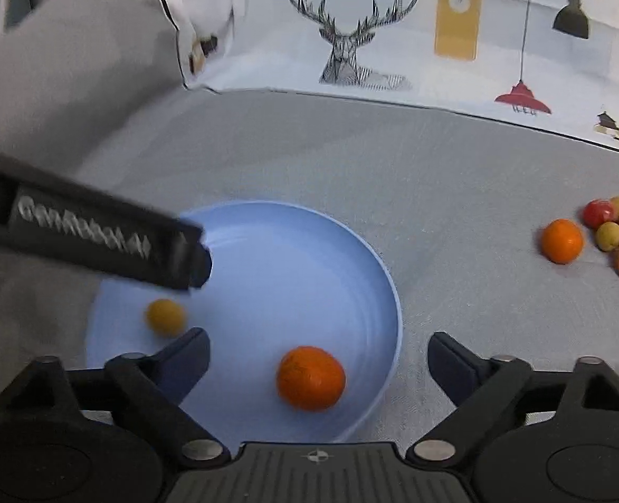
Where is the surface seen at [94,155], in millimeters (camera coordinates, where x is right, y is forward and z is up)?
(-225, 361, 98)

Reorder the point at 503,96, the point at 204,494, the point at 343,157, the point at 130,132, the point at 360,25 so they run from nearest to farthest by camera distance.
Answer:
1. the point at 204,494
2. the point at 343,157
3. the point at 130,132
4. the point at 503,96
5. the point at 360,25

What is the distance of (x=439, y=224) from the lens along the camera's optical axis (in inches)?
12.20

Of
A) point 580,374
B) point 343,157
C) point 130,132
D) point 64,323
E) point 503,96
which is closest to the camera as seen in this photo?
point 580,374

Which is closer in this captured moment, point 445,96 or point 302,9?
point 445,96

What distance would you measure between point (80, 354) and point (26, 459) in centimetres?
22.7

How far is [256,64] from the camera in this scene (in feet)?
1.716

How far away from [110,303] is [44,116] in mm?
182

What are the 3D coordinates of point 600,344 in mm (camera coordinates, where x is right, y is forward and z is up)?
(210, 223, -69)

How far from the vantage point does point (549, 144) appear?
383mm

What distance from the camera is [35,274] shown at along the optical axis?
0.921 feet

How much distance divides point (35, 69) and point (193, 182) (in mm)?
195

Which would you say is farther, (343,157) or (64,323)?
(343,157)

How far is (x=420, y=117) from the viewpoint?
420mm

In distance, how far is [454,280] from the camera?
27.4 cm

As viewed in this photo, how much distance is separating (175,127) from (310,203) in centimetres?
21.4

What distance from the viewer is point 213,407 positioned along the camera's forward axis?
0.708 ft

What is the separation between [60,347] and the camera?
0.242 m

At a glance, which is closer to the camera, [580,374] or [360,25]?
[580,374]

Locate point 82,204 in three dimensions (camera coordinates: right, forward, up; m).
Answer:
(-0.071, 0.108, 0.014)

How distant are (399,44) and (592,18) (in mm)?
294

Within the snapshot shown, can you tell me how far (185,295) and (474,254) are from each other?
8.57 inches

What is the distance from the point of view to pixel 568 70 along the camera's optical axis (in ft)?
1.398
